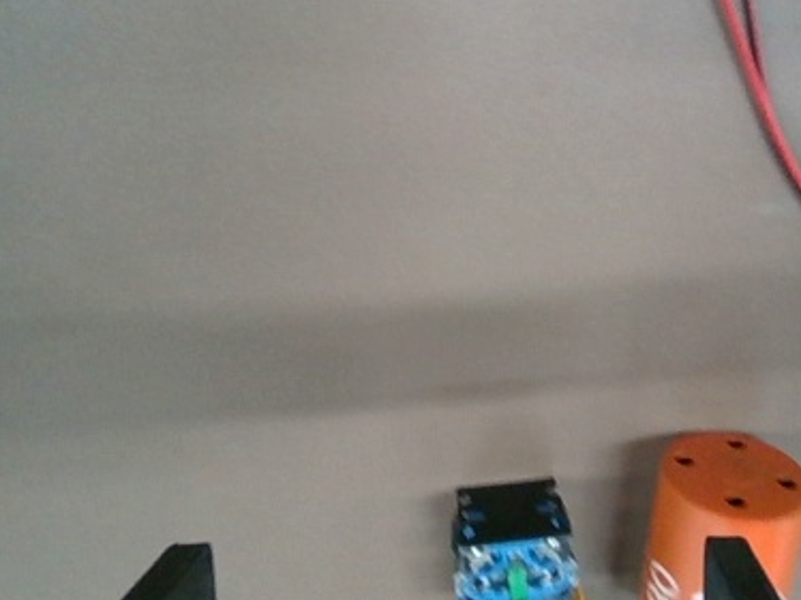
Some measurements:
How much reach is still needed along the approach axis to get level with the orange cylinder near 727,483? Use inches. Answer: 3.1 in
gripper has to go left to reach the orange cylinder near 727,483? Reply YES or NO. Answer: NO
